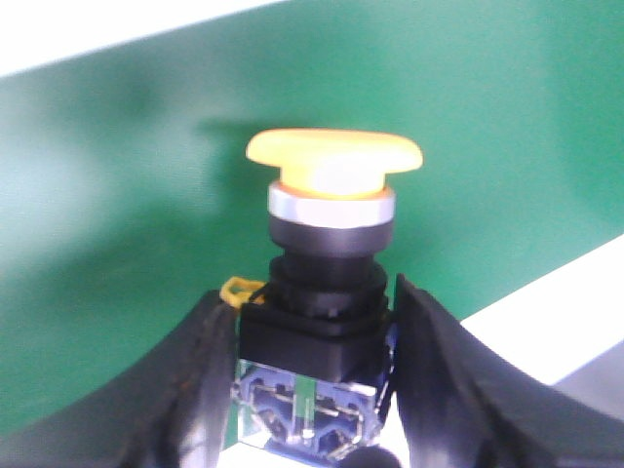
In this photo, of the surface at (119, 416) and the surface at (65, 74), the one closer to the camera is the surface at (119, 416).
The range from the camera to the surface at (106, 96) is 143 mm.
The real-world distance between the surface at (399, 443) and the surface at (106, 96) is approximately 141 mm.
As the crow flies, the surface at (65, 74) to the surface at (196, 90) is 36 mm.
The image puts the surface at (196, 90) at a depth of 150 mm.
The z-distance from the camera to the surface at (44, 390) is 160 mm.
In camera coordinates, the surface at (399, 443) has a depth of 155 mm.
The 3D distance between the surface at (119, 416) and the surface at (276, 251) comes to 109 mm.
